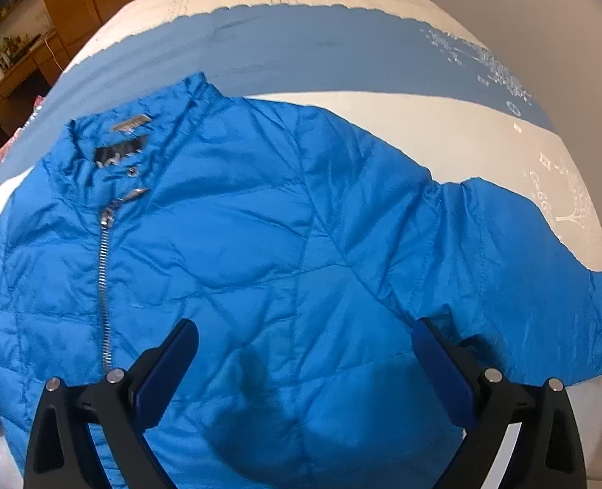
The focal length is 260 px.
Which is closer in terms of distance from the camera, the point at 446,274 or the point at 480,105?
the point at 446,274

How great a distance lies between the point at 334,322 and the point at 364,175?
0.323 ft

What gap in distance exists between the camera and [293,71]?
23.0 centimetres

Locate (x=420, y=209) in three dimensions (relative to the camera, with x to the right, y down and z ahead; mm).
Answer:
(82, -24, 165)

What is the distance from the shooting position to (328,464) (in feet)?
0.356

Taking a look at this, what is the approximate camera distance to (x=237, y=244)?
156 mm

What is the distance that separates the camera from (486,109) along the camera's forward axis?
0.804 feet

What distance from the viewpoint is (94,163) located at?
169mm

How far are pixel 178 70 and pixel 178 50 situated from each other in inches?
2.51

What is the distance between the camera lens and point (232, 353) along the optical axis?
0.135 m

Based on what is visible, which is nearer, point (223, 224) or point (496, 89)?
point (223, 224)

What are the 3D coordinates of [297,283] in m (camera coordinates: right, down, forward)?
(-0.002, 0.022, 0.149)

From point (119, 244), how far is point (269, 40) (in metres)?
0.291

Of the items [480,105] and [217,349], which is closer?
[217,349]

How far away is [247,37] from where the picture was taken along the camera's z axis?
25.8cm

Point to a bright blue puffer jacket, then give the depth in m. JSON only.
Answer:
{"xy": [241, 247], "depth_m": 0.155}

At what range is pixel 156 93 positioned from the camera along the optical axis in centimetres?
19.9

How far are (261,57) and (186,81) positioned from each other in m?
0.096

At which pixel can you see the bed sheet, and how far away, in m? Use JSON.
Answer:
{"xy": [305, 52], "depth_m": 0.246}
